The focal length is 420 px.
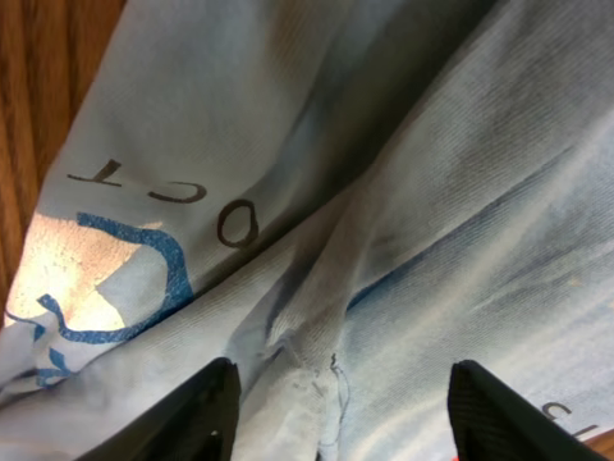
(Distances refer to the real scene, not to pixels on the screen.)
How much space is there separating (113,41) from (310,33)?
0.040 metres

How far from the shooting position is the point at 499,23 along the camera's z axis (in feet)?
0.236

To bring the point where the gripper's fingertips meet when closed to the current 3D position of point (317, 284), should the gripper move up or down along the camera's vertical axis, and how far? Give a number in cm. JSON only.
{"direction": "up", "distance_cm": 1.9}

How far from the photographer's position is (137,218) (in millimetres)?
116

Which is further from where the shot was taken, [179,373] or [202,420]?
[179,373]

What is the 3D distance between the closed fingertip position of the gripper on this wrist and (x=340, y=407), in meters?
0.068

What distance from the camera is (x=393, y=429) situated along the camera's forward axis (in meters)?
0.164

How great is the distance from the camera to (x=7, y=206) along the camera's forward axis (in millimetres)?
129

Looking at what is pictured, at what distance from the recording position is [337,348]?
0.132 m

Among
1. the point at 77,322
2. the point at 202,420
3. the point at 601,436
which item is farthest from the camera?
the point at 601,436

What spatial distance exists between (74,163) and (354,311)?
84 millimetres

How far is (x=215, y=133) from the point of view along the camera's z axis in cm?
9.8

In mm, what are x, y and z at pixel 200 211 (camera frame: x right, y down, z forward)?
(-28, -5, 114)

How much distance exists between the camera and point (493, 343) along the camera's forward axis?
13.0 cm

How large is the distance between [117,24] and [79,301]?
8.8 cm

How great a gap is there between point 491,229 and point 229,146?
6.8cm

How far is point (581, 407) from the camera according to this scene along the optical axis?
15.1 cm

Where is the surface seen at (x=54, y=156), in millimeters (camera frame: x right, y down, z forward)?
(-67, -20, 116)

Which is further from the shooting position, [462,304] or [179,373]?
[179,373]

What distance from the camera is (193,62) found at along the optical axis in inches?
3.46

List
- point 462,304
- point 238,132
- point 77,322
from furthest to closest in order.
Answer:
point 77,322 > point 462,304 > point 238,132

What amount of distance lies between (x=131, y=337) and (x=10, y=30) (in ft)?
0.305

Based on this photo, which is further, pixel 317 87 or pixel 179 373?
pixel 179 373

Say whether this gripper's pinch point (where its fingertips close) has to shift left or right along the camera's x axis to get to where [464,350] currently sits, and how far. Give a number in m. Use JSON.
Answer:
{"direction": "right", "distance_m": 0.044}

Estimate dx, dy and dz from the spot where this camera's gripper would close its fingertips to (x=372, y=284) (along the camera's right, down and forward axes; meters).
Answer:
(0.011, -0.019, 0.023)

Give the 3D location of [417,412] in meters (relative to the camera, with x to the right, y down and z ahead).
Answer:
(0.043, 0.070, 0.156)
